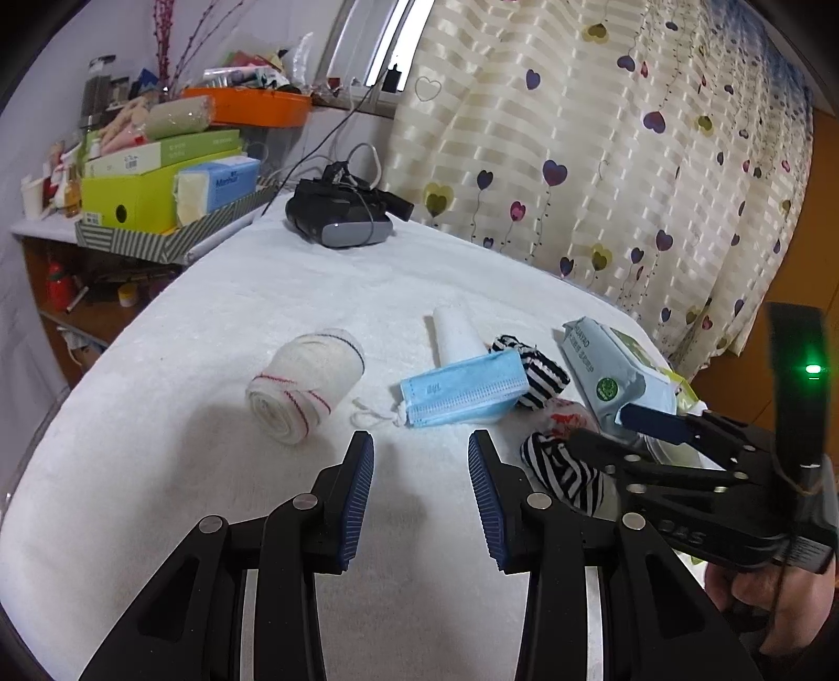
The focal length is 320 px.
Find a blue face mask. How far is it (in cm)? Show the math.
Position in the image: (473, 391)
Endpoints: (405, 411), (526, 377)
Size in the image = √((526 - 405)² + (411 - 377)²) = 126 px
Actual size ≈ 8.3 cm
Distance = focal length × actual size / size in the image = 320 × 8.3 / 126 = 21.1 cm
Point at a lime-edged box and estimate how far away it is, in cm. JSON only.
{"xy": [225, 140], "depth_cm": 36.3}
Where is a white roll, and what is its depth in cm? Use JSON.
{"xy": [313, 372], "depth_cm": 17.1}
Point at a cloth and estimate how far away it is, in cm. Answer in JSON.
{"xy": [156, 443], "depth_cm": 13.8}
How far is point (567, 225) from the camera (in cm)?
67.0
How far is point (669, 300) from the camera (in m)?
0.789
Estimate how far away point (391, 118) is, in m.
0.606
